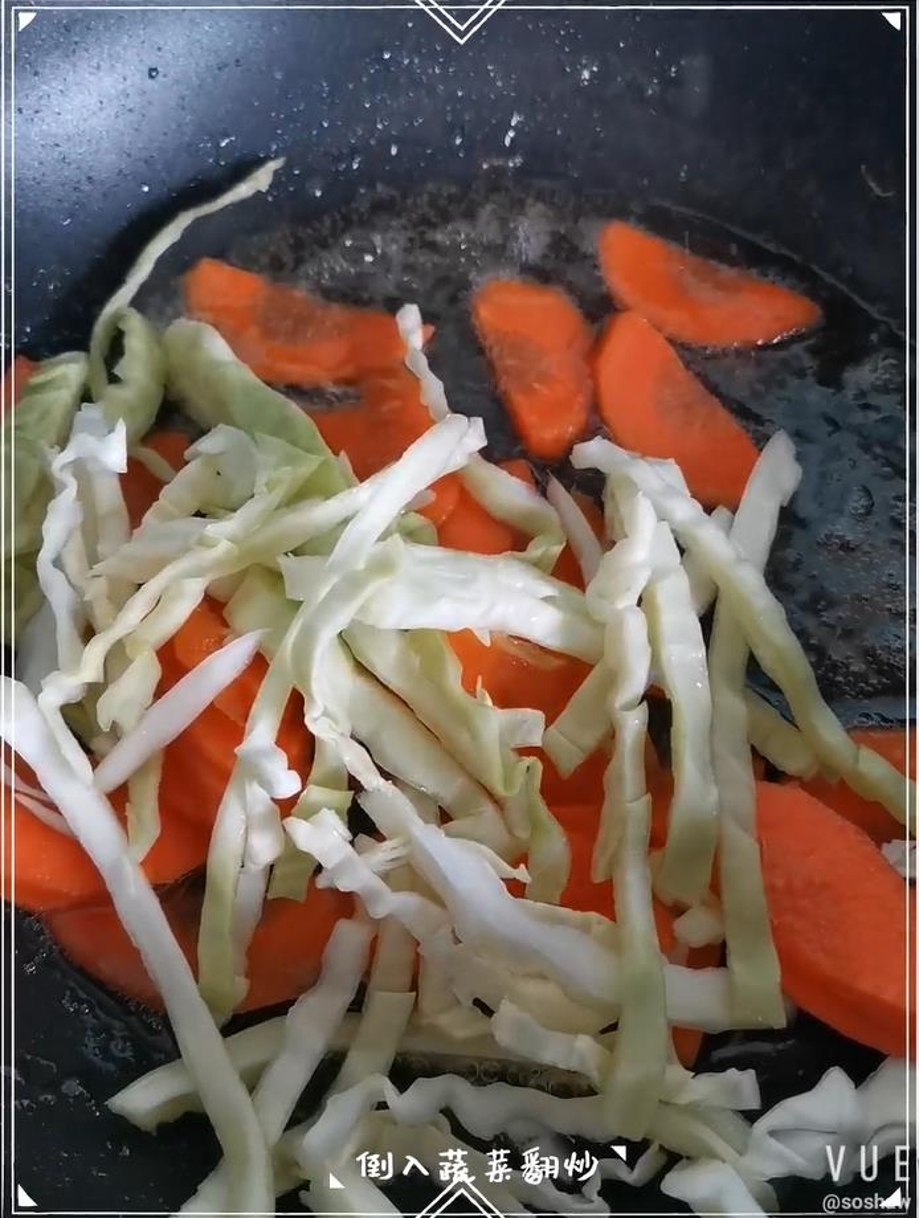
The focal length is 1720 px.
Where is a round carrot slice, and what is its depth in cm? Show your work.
Location: (268, 948)
Endpoints: (58, 945), (326, 940)
Size in pixels = √((326 - 58)² + (945 - 940)²) = 268 px
Actual size ≈ 3.9 cm
Distance = focal length × actual size / size in pixels = 1720 × 3.9 / 268 = 25.0 cm
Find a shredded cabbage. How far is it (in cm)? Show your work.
Location: (735, 749)
Endpoints: (746, 1020), (777, 432)
Size in pixels = √((777 - 746)² + (1020 - 432)²) = 589 px
Actual size ≈ 8.7 cm
Distance = focal length × actual size / size in pixels = 1720 × 8.7 / 589 = 25.4 cm
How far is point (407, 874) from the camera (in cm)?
24.7
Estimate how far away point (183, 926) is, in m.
0.254
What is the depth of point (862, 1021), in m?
0.243
